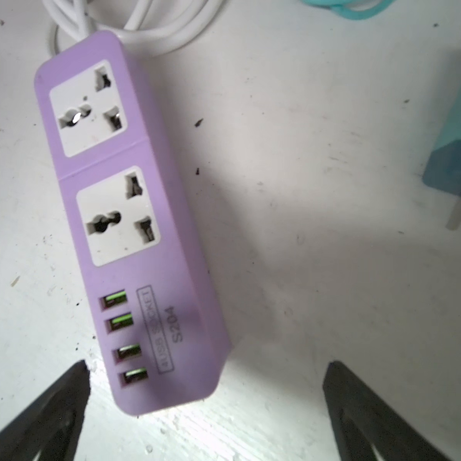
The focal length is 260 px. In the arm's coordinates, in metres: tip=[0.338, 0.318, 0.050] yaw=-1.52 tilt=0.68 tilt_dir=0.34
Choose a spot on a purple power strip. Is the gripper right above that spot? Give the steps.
Purple power strip: at (160, 327)
Spot straight below the gripper: (212, 370)
Offset right in the picture ≈ -0.021 m
Offset up in the picture ≈ 0.014 m
Picture right, in the arm's axes = (cos(yaw), sin(yaw)) = (cos(-1.52), sin(-1.52)) = (0.051, -0.999)
Picture up, in the arm's axes = (-sin(yaw), cos(yaw)) = (0.999, 0.051)
Move = offset right × picture right + offset up × picture up = -0.021 × (0.051, -0.999) + 0.014 × (0.999, 0.051) = (0.013, 0.022) m
Target = tip + move = (0.338, 0.318) + (0.013, 0.022) = (0.351, 0.340) m
Length of the move = √(0.013² + 0.022²) = 0.026 m
Lined up (within 0.02 m)? 0.026 ≥ 0.02, so no
